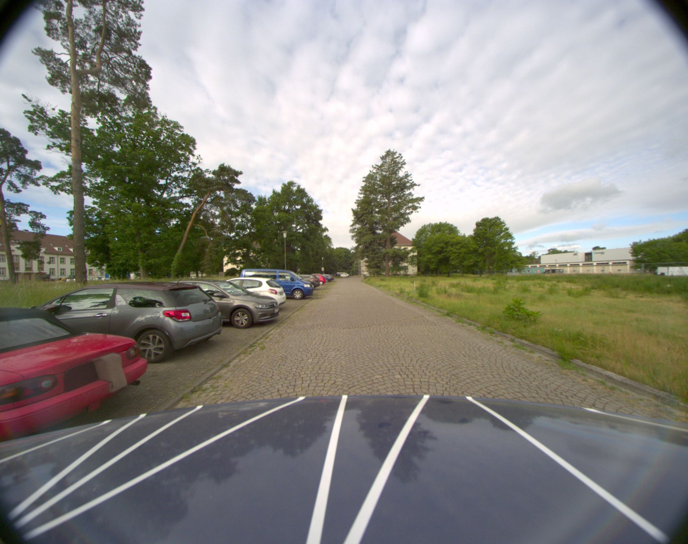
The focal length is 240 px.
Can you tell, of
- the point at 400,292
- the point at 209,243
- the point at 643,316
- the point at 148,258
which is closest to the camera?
the point at 643,316

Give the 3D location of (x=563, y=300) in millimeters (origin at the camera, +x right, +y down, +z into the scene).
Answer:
(10305, 1225, 11439)

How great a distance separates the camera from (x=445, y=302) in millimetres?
10911

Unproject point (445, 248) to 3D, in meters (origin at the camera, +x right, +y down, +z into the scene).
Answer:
(23.68, -6.20, 57.07)

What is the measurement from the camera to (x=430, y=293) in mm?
14408

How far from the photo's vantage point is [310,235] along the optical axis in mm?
65530

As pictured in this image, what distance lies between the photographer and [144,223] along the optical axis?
112ft

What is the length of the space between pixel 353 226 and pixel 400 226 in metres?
11.7

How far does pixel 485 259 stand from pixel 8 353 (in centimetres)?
5225

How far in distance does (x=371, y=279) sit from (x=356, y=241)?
24503 mm

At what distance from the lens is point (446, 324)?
307 inches

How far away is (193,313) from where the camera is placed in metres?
4.89

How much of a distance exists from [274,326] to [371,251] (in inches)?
1937

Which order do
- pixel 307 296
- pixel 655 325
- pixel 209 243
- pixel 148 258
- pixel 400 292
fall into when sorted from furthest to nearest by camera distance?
pixel 209 243
pixel 148 258
pixel 400 292
pixel 307 296
pixel 655 325

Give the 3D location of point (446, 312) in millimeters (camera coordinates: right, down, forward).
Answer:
(3877, 1439, 9263)

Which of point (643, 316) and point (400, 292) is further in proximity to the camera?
point (400, 292)

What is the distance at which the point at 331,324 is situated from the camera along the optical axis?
8.04 m

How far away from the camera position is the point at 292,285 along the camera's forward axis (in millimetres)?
15309

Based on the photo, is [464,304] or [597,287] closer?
[464,304]

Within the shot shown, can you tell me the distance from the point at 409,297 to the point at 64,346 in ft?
45.7

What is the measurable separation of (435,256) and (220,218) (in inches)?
1909

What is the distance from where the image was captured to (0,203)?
109 ft

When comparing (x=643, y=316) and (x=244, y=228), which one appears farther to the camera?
(x=244, y=228)
